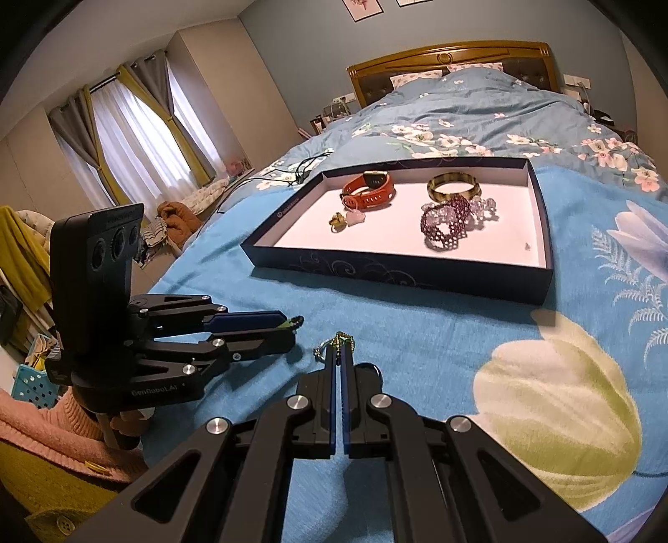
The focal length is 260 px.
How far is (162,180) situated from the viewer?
1.93 metres

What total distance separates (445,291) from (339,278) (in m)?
0.09

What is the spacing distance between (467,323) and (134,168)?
107.17 inches

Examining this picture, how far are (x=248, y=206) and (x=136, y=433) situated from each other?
0.45m

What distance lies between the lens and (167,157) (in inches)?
74.48

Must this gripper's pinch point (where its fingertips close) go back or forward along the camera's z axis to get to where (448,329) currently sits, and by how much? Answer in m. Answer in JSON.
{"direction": "forward", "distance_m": 0.020}

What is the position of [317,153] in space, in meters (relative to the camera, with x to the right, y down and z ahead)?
(-0.085, -0.632, 1.080)

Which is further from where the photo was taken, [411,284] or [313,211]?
[313,211]

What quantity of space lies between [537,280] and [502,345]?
0.146 feet

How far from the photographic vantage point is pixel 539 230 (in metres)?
0.16

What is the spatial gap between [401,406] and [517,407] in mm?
79

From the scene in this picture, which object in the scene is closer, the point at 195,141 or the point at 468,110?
the point at 468,110

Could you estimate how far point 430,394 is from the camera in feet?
0.41

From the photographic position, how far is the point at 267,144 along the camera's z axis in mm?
2355

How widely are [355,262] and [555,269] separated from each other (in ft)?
0.52

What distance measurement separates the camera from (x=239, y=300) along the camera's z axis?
261mm

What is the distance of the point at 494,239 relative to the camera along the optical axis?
0.596ft

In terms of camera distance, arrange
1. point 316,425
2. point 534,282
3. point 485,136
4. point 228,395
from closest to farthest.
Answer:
point 316,425
point 534,282
point 228,395
point 485,136

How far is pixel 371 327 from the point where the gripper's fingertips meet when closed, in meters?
0.05

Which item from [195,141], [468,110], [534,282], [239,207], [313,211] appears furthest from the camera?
[195,141]

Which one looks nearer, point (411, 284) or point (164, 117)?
point (411, 284)

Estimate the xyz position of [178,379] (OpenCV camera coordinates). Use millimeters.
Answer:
(-78, 44, 104)

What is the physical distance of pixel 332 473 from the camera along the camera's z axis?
113 mm

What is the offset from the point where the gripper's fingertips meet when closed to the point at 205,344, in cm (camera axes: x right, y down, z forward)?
(-7.6, -0.5, 0.3)

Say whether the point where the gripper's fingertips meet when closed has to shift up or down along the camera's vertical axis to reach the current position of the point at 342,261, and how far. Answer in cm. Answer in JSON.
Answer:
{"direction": "up", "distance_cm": 5.8}

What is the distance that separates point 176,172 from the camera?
2.02m

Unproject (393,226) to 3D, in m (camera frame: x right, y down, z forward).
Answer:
(0.058, -0.062, 0.246)
